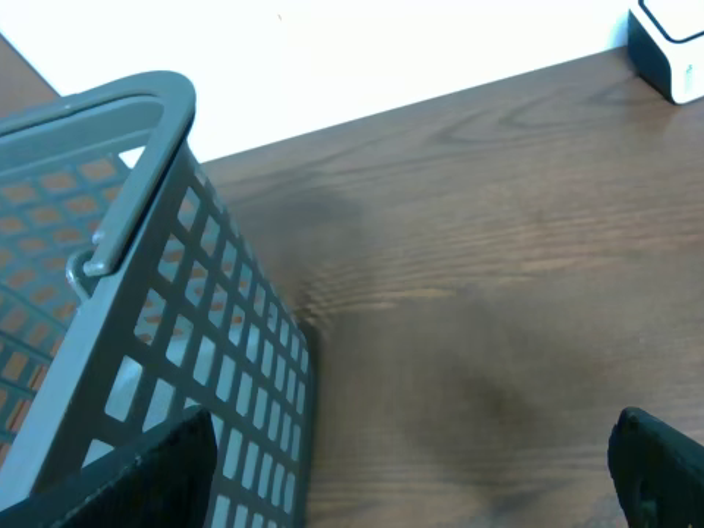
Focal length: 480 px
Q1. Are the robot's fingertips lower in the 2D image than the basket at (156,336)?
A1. yes

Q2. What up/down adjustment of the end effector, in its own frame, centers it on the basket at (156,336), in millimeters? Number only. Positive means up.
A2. -56

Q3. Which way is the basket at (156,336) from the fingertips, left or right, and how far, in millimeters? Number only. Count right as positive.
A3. -117

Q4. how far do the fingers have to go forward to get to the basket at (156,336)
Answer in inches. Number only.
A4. 4.4

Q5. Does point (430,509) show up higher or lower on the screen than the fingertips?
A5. lower

